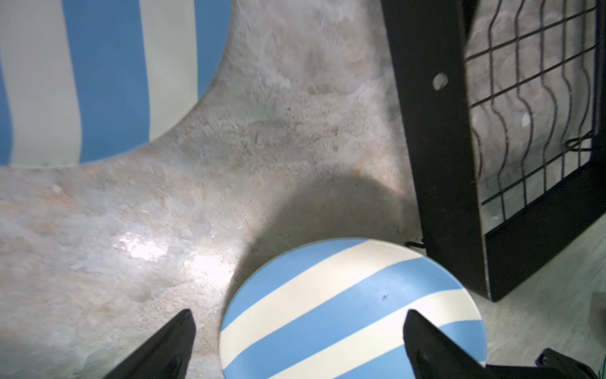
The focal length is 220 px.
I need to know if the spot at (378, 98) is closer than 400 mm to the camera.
Yes.

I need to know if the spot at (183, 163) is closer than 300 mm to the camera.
Yes.

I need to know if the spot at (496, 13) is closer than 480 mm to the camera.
Yes.

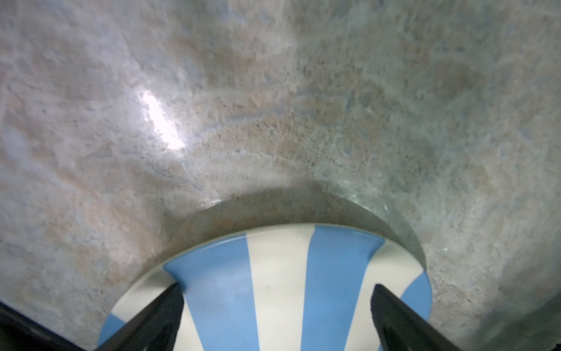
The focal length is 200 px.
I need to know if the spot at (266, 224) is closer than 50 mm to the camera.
No.

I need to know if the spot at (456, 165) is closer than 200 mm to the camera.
Yes.

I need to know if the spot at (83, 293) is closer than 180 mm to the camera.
Yes.

